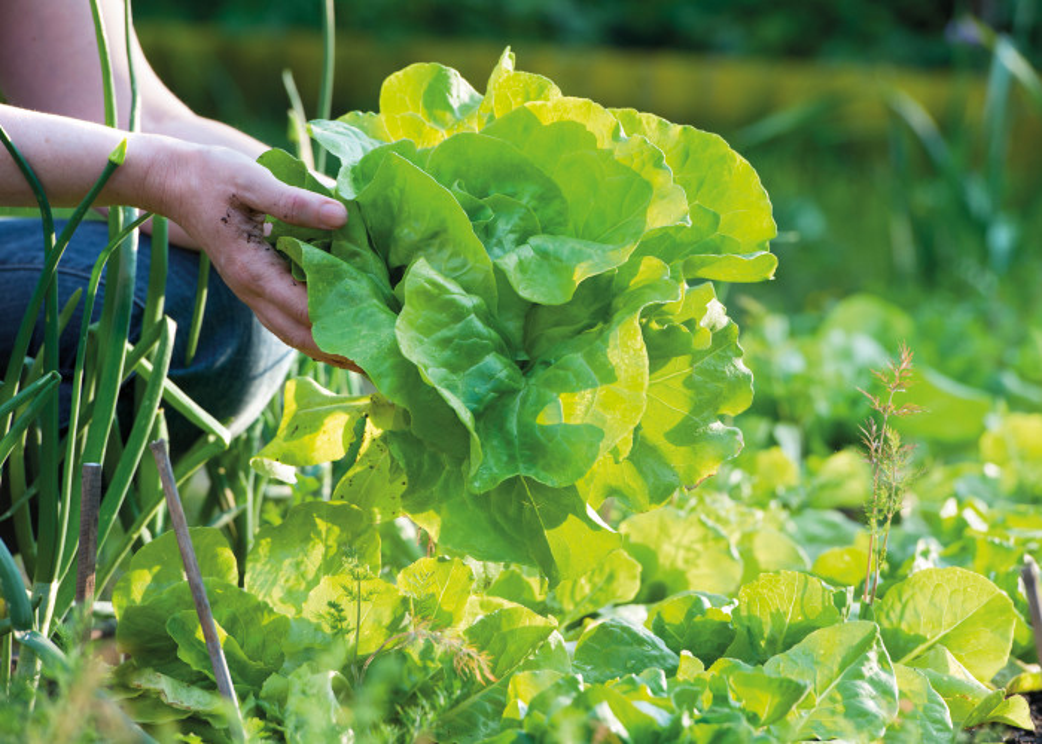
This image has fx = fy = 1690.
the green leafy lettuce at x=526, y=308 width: 11.3 in
